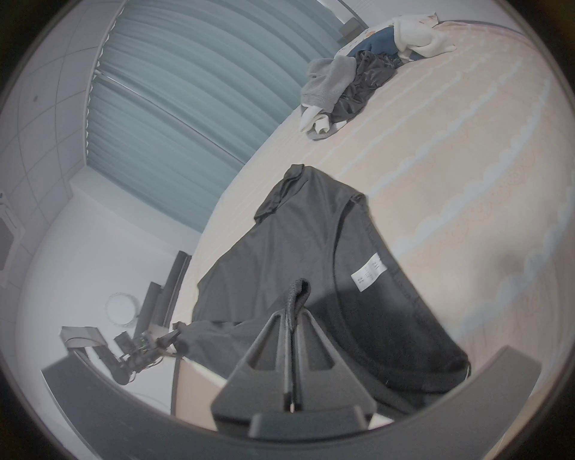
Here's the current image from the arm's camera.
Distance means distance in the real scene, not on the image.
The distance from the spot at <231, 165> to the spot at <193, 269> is 4 ft.
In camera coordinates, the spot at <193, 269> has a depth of 3 ft.
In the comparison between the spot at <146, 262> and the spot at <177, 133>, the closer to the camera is the spot at <177, 133>.
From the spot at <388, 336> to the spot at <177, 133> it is 7 ft.
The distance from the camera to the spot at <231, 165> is 5 ft.
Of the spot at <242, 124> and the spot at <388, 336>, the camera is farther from the spot at <242, 124>.
